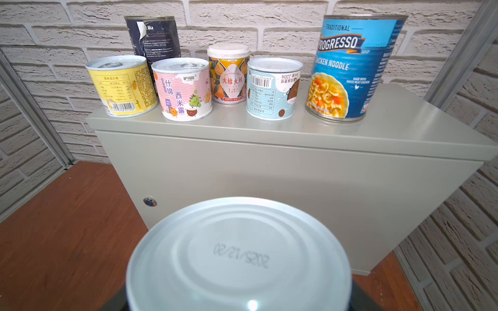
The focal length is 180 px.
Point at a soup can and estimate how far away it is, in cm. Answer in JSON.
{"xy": [120, 75], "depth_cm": 22.5}
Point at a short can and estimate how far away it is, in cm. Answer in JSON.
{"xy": [180, 75], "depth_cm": 21.1}
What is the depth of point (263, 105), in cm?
23.9
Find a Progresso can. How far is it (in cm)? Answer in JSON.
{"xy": [358, 38], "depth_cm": 18.8}
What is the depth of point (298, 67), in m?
0.22
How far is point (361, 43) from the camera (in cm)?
18.9
